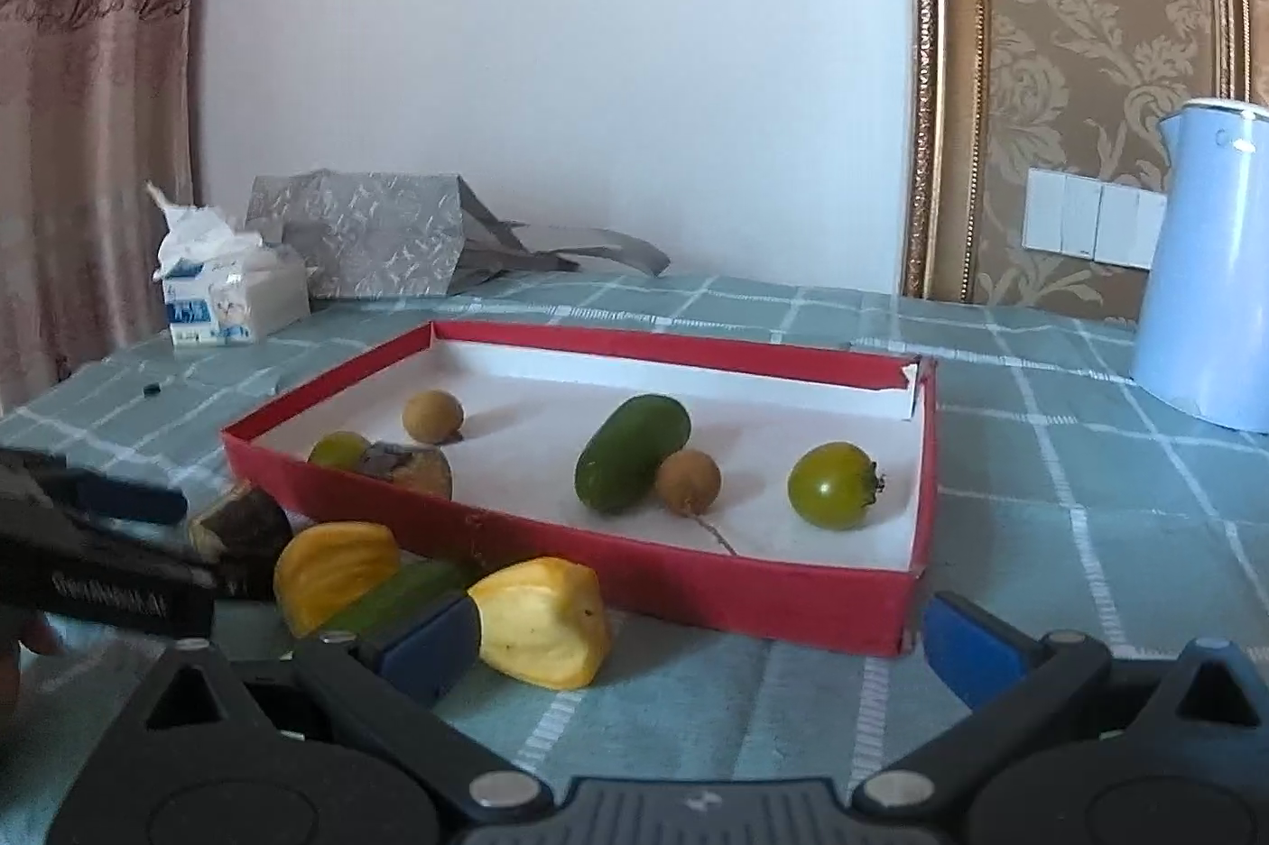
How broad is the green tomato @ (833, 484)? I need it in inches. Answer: 1.3 inches.
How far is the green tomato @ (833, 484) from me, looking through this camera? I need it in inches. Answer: 9.9 inches.
